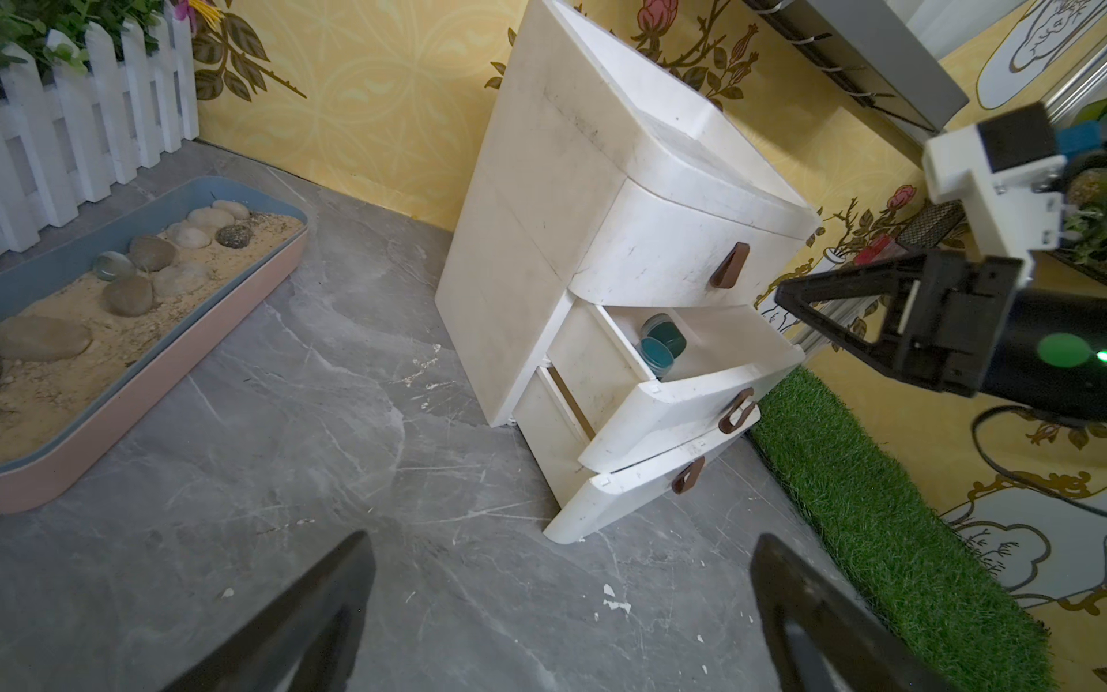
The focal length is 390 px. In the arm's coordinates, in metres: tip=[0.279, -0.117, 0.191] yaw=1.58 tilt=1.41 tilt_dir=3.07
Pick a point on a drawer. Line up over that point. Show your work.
Drawer: pixel (643, 414)
Going straight down, the gripper lands: below the picture
Error right in the picture ≈ 0.080 m
Error up in the picture ≈ 0.110 m
Picture right, in the arm's axes = (cos(yaw), sin(yaw)) = (cos(1.58), sin(1.58)) = (-0.009, 1.000)
Picture up, in the arm's axes = (-sin(yaw), cos(yaw)) = (-1.000, -0.009)
Move = error right × picture right + error up × picture up = 0.080 × (-0.009, 1.000) + 0.110 × (-1.000, -0.009) = (-0.111, 0.079) m
Target = tip + move = (0.279, -0.117) + (-0.111, 0.079) = (0.168, -0.038) m
Distance to move = √((-0.111)² + 0.079²) = 0.136 m
Already lined up (within 0.02 m)? 0.136 ≥ 0.02, so no
